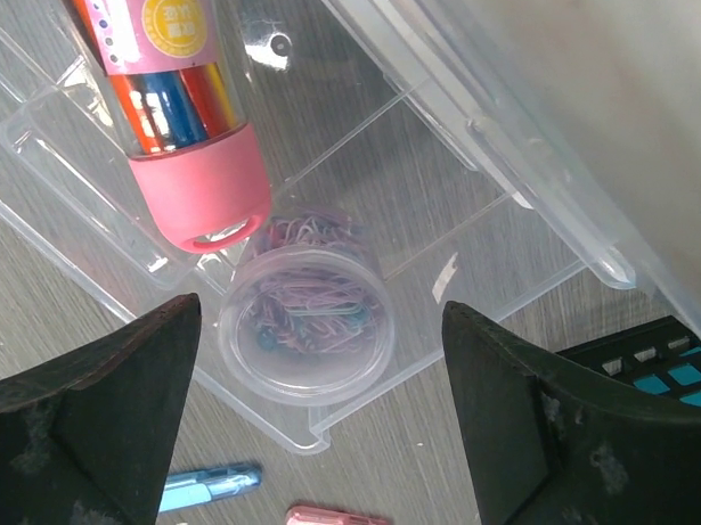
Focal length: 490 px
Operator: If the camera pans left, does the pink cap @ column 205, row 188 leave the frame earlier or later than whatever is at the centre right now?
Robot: later
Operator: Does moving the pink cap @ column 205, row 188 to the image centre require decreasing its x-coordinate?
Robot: no
